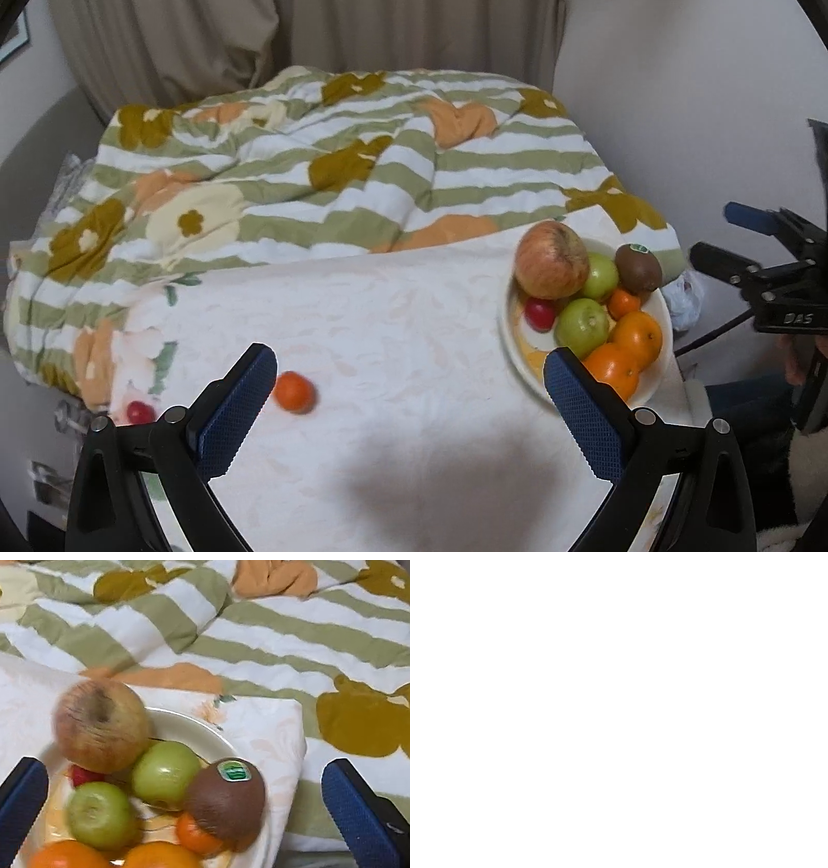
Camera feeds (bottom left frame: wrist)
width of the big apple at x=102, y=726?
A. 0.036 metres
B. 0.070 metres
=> B
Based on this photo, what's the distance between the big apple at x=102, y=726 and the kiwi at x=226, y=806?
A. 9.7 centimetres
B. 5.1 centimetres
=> A
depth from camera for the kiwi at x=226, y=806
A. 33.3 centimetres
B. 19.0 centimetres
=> B
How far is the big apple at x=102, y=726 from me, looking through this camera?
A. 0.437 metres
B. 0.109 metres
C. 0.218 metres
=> C
